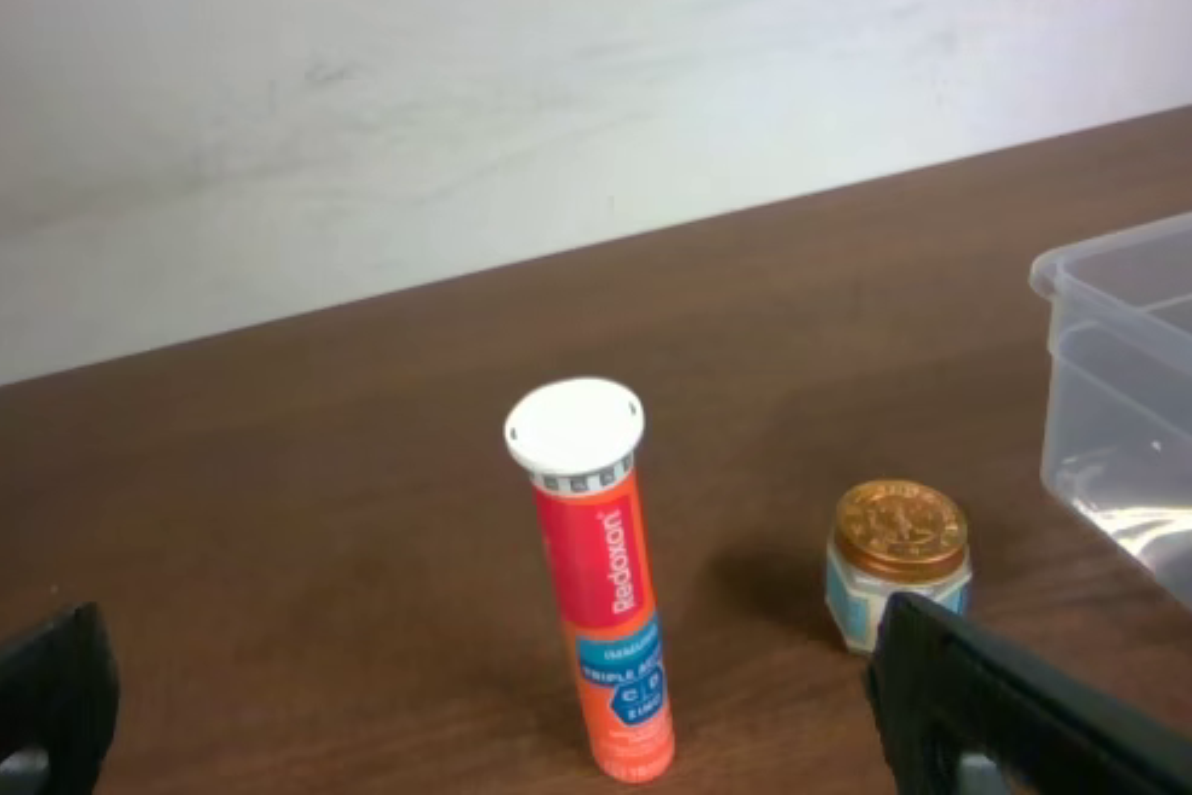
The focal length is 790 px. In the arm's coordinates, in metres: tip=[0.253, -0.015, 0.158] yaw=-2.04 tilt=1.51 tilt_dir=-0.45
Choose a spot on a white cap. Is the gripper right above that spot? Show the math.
White cap: pixel (576, 421)
Going straight down, the gripper lands: below the picture
Gap right in the picture ≈ 0.012 m
Gap up in the picture ≈ 0.085 m
Picture right, in the arm's axes = (cos(yaw), sin(yaw)) = (cos(-2.04), sin(-2.04)) = (-0.452, -0.892)
Picture up, in the arm's axes = (-sin(yaw), cos(yaw)) = (0.892, -0.452)
Move = gap right × picture right + gap up × picture up = 0.012 × (-0.452, -0.892) + 0.085 × (0.892, -0.452) = (0.070, -0.049) m
Goal = tip + move = (0.253, -0.015) + (0.070, -0.049) = (0.323, -0.064) m
Distance to move = √(0.070² + (-0.049)²) = 0.085 m
Lined up (within 0.02 m)? 0.085 ≥ 0.02, so no
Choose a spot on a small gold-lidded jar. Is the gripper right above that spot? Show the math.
Small gold-lidded jar: pixel (898, 549)
Going straight down, the gripper lands: below the picture
Gap right in the picture ≈ 0.101 m
Gap up in the picture ≈ 0.115 m
Picture right, in the arm's axes = (cos(yaw), sin(yaw)) = (cos(-2.04), sin(-2.04)) = (-0.452, -0.892)
Picture up, in the arm's axes = (-sin(yaw), cos(yaw)) = (0.892, -0.452)
Move = gap right × picture right + gap up × picture up = 0.101 × (-0.452, -0.892) + 0.115 × (0.892, -0.452) = (0.057, -0.142) m
Goal = tip + move = (0.253, -0.015) + (0.057, -0.142) = (0.310, -0.157) m
Distance to move = √(0.057² + (-0.142)²) = 0.153 m
Lined up (within 0.02 m)? 0.153 ≥ 0.02, so no
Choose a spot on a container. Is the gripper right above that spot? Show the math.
Container: pixel (1156, 460)
Going straight down, the gripper lands: below the picture
Gap right in the picture ≈ 0.195 m
Gap up in the picture ≈ 0.140 m
Picture right, in the arm's axes = (cos(yaw), sin(yaw)) = (cos(-2.04), sin(-2.04)) = (-0.452, -0.892)
Picture up, in the arm's axes = (-sin(yaw), cos(yaw)) = (0.892, -0.452)
Move = gap right × picture right + gap up × picture up = 0.195 × (-0.452, -0.892) + 0.140 × (0.892, -0.452) = (0.037, -0.237) m
Goal = tip + move = (0.253, -0.015) + (0.037, -0.237) = (0.290, -0.252) m
Distance to move = √(0.037² + (-0.237)²) = 0.240 m
Lined up (within 0.02 m)? 0.240 ≥ 0.02, so no
